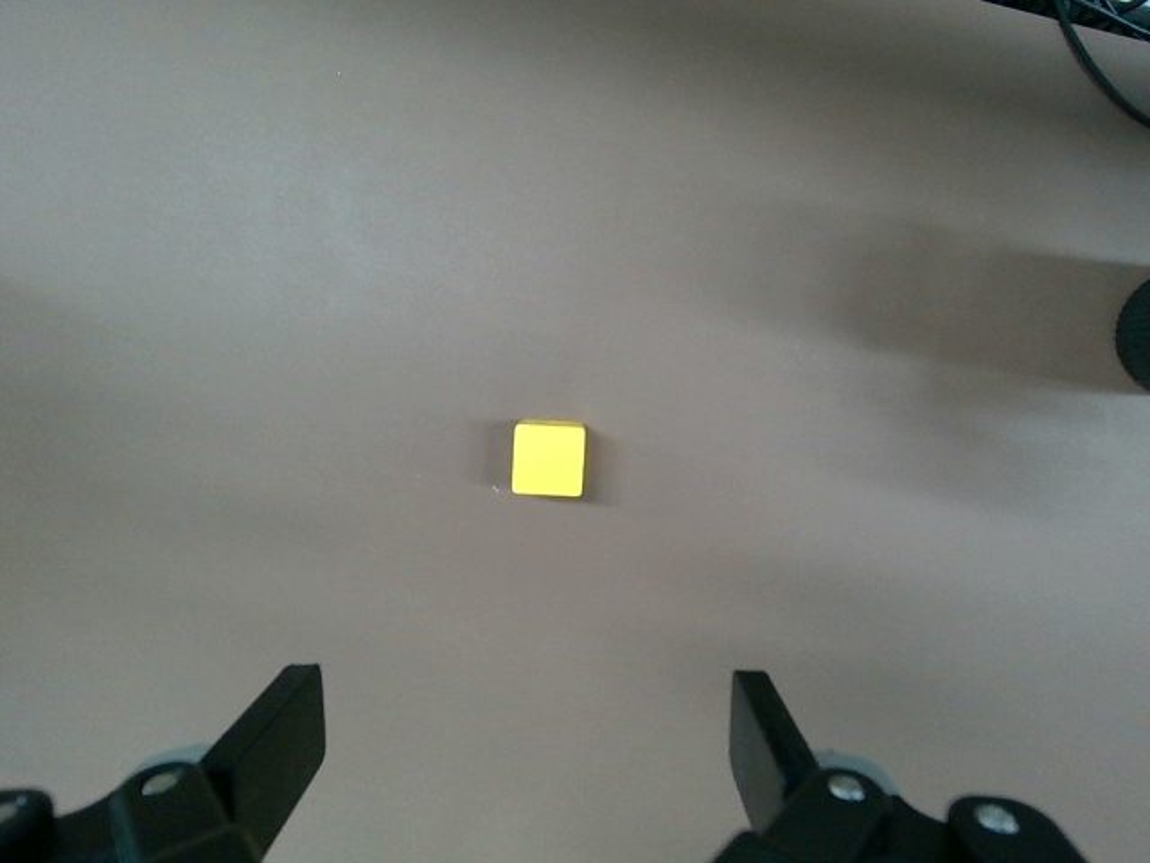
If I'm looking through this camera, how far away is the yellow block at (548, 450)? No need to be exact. 49cm.
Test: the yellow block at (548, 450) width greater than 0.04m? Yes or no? Yes.
